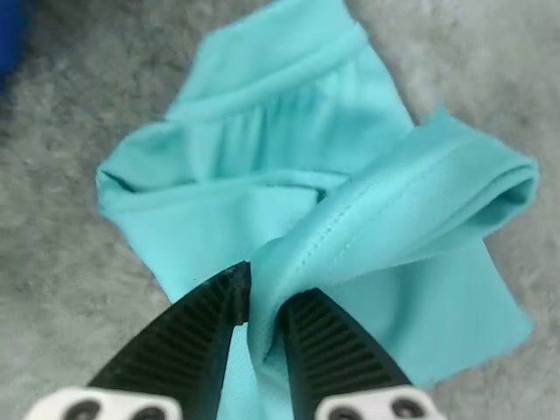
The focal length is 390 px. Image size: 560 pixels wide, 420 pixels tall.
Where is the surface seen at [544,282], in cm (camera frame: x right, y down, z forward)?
(12.8, 3.6, 19.8)

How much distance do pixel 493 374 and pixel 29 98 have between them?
25.8cm

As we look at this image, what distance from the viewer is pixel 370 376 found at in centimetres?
8.4

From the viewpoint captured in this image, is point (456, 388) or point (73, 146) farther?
point (456, 388)

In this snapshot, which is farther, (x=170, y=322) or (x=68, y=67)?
(x=68, y=67)

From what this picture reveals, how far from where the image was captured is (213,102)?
0.15m

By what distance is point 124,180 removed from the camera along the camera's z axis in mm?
155

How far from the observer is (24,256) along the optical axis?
0.581 feet

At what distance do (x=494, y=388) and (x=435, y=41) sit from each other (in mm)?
185

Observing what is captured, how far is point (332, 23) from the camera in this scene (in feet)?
0.49

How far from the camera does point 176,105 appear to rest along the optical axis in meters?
0.15

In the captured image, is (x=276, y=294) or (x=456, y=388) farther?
(x=456, y=388)

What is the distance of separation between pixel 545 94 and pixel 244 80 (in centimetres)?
12.6

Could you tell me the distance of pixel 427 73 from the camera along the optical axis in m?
0.16

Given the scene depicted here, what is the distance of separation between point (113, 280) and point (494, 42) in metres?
0.19

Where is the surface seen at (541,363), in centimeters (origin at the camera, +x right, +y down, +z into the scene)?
(13.8, 8.3, 21.5)

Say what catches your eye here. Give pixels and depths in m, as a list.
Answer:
- teal shirt (262, 166): 0.156 m

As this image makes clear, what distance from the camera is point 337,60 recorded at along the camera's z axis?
0.15m
